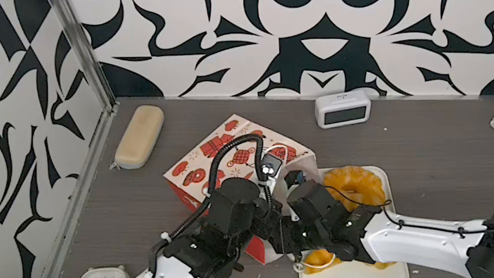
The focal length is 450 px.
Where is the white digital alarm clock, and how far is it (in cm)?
(354, 108), 112.8 cm
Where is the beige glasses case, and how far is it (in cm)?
(141, 134), 110.8 cm
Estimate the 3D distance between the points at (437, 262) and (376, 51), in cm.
71.0
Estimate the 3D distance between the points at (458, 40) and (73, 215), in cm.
102.9
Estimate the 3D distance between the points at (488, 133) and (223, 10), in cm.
73.3
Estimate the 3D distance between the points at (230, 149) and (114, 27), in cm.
69.0
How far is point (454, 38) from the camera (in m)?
1.142
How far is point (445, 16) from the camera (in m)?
1.090
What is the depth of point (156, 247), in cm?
60.7
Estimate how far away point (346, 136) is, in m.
1.151
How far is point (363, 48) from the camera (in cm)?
117.5
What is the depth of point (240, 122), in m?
1.002
